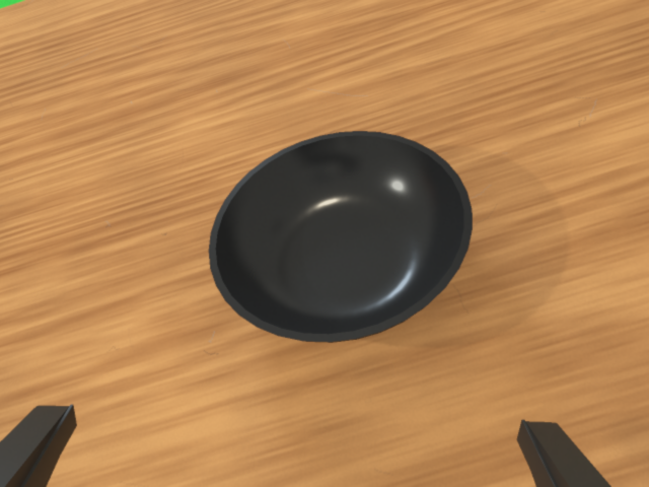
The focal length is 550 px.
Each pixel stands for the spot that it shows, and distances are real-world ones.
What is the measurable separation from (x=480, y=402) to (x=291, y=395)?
6.7 centimetres

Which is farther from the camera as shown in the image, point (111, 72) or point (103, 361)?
point (111, 72)

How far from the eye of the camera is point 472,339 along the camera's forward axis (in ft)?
0.657

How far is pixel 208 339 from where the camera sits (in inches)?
8.79

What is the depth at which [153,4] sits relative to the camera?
16.29 inches

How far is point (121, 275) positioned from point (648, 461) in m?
0.217

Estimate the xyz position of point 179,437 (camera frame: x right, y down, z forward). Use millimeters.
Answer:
(-53, 71, 200)

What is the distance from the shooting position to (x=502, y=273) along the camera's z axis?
0.214 meters

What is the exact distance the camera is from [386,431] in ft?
0.612

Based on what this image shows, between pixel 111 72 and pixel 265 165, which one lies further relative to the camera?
pixel 111 72

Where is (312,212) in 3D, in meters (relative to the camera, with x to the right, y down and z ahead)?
(-0.005, -0.014, 0.247)

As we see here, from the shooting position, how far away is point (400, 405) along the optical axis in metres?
0.191

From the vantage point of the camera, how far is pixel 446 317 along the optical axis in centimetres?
20.8

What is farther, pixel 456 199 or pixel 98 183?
pixel 98 183

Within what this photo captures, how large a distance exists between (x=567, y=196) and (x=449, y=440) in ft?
0.377

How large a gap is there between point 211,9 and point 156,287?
0.236m

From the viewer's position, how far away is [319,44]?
1.101 feet

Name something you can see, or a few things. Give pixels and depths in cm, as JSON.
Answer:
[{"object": "bowl", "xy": [341, 236], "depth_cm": 23.6}]
